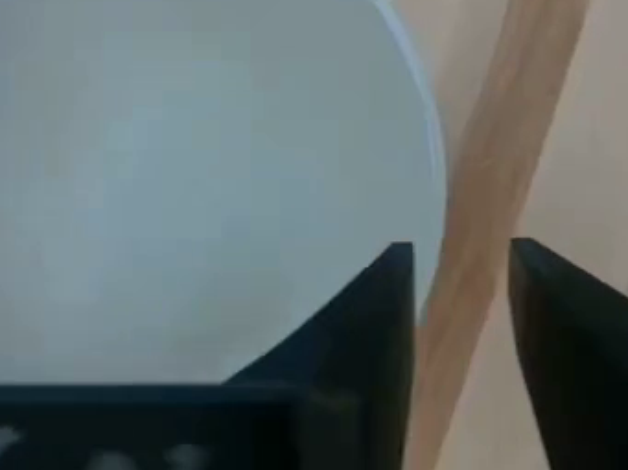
Query: So if I just push forward from here, do I pass within 4 centimeters of the white bowl at (126, 146)? Answer yes or no.
Result: no
Query: Approach-axis distance from fingertips to the white bowl at (126, 146), please. In cm, please. Leave out the unit.
Result: 7.0
